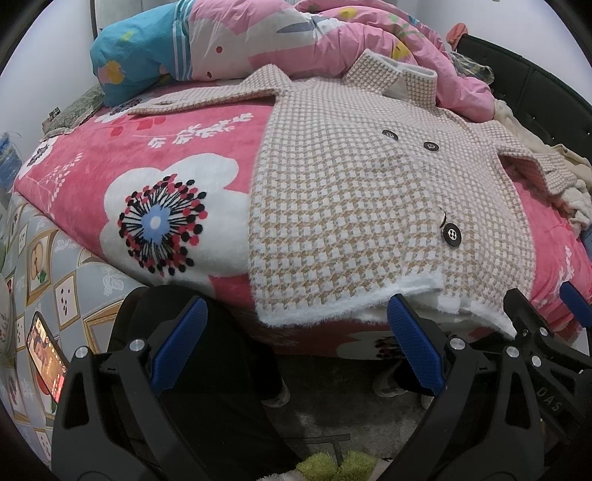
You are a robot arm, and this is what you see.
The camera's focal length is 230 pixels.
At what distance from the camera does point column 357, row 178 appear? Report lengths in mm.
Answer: 229 mm
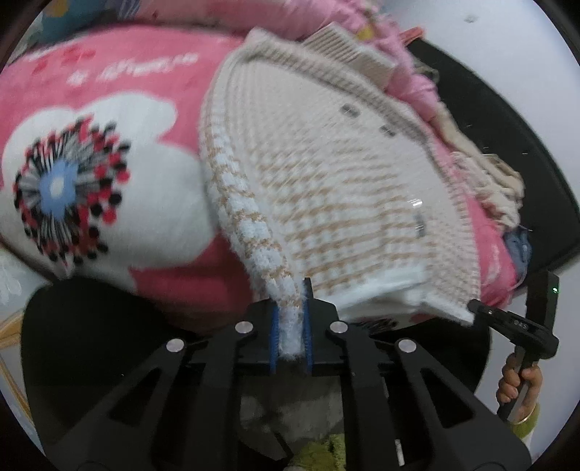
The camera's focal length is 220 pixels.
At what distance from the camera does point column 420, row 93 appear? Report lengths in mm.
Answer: 495 mm
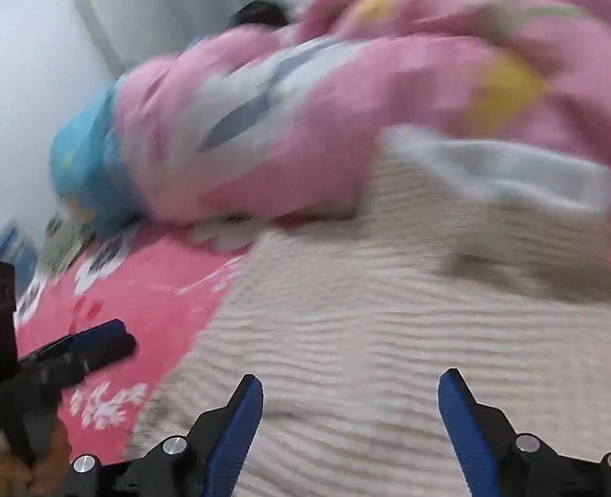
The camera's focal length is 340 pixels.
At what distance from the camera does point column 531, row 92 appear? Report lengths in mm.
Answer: 216 mm
